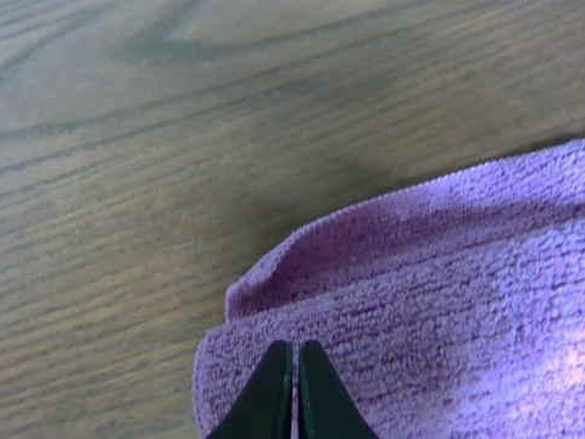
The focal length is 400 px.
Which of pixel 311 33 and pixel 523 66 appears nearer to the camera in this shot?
pixel 523 66

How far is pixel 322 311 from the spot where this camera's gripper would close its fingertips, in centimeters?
3.7

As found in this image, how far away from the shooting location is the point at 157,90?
197 millimetres

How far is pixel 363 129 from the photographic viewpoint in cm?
17.4

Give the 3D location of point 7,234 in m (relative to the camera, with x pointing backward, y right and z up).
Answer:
(-0.183, -0.133, -0.007)

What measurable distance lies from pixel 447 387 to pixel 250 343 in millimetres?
64

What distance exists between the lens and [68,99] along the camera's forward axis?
203mm

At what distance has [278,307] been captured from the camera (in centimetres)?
14.3

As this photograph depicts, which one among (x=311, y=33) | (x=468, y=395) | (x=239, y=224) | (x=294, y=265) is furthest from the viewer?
(x=311, y=33)

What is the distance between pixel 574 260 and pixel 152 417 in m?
0.16

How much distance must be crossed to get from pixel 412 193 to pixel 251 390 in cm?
10.7

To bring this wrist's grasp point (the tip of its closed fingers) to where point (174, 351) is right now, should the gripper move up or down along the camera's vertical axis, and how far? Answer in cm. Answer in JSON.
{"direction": "down", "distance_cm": 1.8}

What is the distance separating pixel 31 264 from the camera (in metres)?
0.18

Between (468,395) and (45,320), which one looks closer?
(468,395)

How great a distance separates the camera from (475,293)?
0.415 feet

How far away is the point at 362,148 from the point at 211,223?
7.3cm

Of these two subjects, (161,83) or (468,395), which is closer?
(468,395)

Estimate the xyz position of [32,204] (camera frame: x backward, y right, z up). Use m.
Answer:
(-0.187, -0.124, 0.007)

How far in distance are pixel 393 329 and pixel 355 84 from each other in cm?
11.1

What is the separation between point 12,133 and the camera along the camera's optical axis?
202 millimetres

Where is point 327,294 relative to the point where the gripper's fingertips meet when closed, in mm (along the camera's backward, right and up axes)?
(-43, 13, 8)

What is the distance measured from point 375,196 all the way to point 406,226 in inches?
0.76

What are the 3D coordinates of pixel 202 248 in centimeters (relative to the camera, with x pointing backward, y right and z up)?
(-16.7, -3.8, -1.2)

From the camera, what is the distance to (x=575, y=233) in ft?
0.41

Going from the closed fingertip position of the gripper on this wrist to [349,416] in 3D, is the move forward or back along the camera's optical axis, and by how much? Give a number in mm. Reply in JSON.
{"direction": "back", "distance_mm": 35}

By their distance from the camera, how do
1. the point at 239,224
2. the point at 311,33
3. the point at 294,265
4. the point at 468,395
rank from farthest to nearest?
1. the point at 311,33
2. the point at 239,224
3. the point at 294,265
4. the point at 468,395

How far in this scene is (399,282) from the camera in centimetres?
13.4
